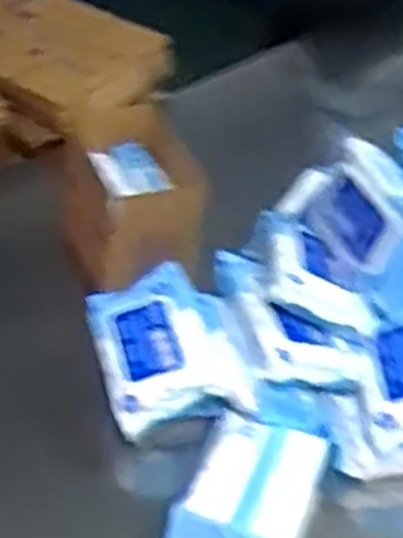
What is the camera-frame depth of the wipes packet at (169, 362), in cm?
96.1
